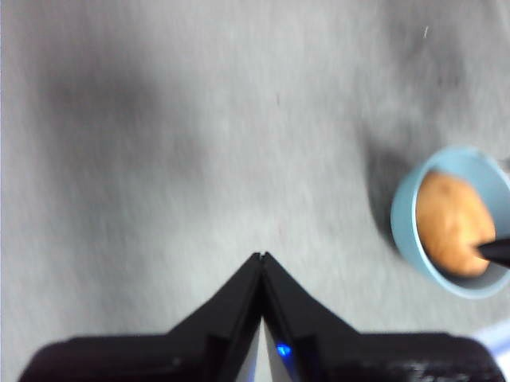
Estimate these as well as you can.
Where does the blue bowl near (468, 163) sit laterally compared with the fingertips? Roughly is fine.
Right 18 centimeters.
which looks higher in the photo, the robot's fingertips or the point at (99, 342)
The robot's fingertips.
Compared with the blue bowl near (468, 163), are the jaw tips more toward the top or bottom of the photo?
Bottom.
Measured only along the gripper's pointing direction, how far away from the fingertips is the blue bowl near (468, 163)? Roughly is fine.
21 centimeters.
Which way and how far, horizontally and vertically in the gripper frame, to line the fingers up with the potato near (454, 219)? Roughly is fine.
Right 16 centimeters and down 5 centimeters.
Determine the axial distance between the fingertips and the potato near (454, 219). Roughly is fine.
16 centimeters.
